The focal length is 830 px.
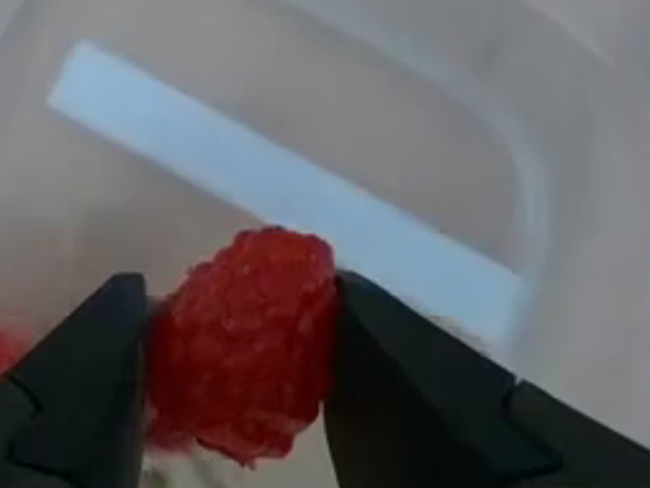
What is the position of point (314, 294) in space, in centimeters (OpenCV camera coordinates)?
(-0.2, 0.6, 9.8)

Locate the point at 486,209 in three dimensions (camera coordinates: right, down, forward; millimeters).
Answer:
(26, -6, 149)

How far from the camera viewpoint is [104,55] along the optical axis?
0.136 metres

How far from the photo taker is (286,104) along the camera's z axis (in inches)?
5.54

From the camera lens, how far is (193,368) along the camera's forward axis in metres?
0.094

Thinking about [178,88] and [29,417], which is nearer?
[29,417]

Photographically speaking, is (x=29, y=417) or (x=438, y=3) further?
(x=438, y=3)

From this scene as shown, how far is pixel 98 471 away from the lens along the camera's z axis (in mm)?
66

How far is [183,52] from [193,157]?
0.059ft

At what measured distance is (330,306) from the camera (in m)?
0.098

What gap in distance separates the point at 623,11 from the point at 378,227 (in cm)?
5.5

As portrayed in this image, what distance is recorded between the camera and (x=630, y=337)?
155 mm

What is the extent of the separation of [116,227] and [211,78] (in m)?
0.030

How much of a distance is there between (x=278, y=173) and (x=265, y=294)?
0.050 meters

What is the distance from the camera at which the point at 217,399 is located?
9.4 centimetres

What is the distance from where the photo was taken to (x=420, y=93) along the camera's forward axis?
0.144m

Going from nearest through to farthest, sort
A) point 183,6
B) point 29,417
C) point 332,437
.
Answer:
1. point 29,417
2. point 332,437
3. point 183,6

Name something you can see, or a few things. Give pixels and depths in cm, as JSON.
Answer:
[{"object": "red berry", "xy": [247, 350], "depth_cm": 9.4}]
